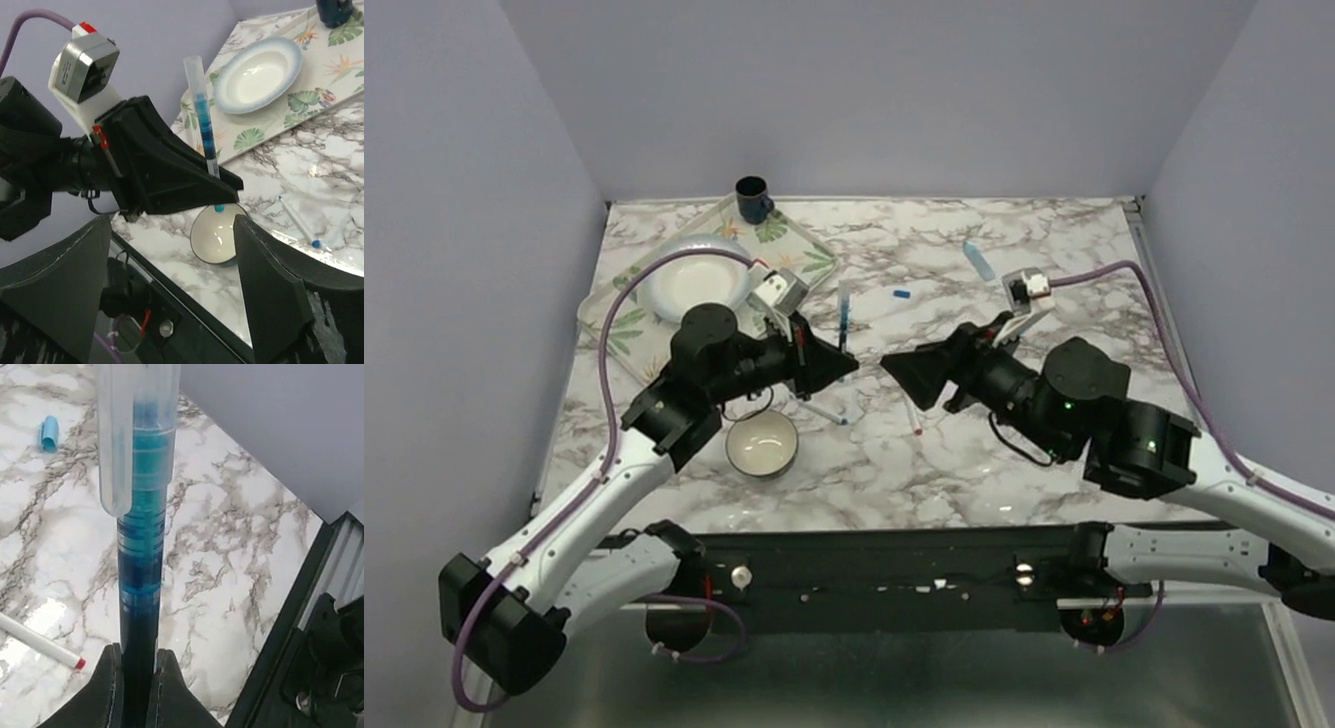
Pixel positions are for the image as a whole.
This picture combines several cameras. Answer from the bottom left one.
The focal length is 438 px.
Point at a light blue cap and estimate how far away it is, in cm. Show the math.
Location: (48, 433)
Edge pixels: (48, 415), (48, 452)
Size in pixels = 452 - 415 = 37 px
Real size ≈ 4.3 cm
Depth = focal length · real size / size in pixels = 438 · 4.3 / 37 = 50.9 cm
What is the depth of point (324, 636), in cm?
54.8
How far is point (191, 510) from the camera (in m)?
0.595
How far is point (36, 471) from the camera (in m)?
0.502
